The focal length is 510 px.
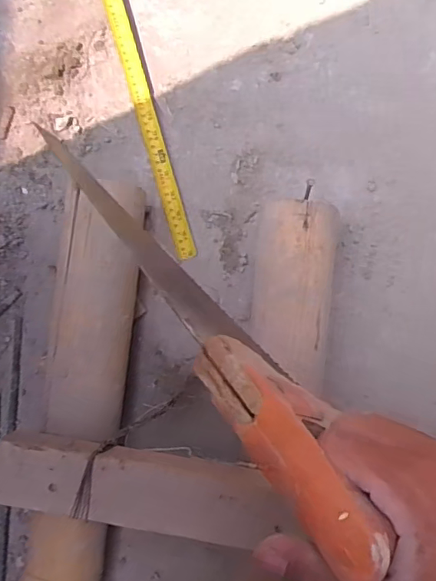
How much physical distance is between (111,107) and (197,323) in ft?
1.458

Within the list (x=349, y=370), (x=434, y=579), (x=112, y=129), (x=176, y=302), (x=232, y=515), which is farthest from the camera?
(x=112, y=129)

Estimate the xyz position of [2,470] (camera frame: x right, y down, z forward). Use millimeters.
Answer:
(-207, 173, 497)

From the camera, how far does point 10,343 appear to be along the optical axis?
2.123 feet

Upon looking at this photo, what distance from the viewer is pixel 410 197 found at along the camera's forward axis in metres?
0.582

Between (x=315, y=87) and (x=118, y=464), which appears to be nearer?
(x=118, y=464)

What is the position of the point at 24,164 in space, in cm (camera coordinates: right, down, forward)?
(-25.5, -16.6, 68.0)

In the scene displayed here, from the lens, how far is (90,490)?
49.1 cm

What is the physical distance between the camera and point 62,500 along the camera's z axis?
49.8cm

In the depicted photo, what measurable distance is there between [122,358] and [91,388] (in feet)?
0.156

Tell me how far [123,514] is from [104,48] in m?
0.543

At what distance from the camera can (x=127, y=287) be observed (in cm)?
58.1

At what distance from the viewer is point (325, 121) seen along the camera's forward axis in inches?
23.46

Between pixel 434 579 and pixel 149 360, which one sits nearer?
pixel 434 579

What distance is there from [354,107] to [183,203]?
22.8cm

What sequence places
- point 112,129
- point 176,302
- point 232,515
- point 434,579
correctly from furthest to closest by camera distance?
point 112,129 > point 232,515 > point 176,302 > point 434,579

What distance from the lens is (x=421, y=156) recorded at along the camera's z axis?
57.7cm

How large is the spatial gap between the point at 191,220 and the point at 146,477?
293 mm

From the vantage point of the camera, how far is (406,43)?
0.587 metres

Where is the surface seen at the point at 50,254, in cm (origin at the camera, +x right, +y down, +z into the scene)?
(-21.7, -4.7, 66.8)

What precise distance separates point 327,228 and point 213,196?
6.11 inches

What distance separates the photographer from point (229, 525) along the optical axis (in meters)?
0.478

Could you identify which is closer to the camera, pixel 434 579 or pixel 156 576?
pixel 434 579
